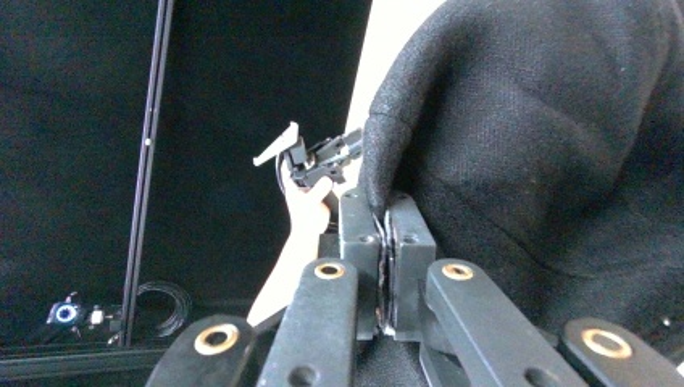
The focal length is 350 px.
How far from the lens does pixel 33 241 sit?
1158 mm

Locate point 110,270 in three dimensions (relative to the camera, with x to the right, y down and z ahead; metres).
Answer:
(-0.844, 0.282, 1.274)

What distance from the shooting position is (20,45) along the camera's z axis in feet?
3.347

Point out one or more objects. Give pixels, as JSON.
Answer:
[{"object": "black cloth", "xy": [533, 145]}]

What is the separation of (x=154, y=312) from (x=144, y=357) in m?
0.190

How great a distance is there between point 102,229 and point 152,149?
1.142ft

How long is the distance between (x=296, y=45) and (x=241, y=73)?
226 millimetres

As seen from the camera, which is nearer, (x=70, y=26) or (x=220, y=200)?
(x=70, y=26)

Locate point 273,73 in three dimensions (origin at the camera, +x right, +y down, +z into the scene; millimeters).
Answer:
(-250, -441, 1291)

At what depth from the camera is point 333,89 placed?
4.539ft

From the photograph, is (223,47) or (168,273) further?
(168,273)

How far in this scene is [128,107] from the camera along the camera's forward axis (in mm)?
1151

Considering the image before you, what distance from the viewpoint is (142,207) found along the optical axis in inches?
47.65

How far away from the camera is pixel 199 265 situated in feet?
4.564

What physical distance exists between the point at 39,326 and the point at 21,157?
606 millimetres

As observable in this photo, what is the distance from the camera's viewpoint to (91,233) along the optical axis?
1215 millimetres

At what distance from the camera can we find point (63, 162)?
1129 mm
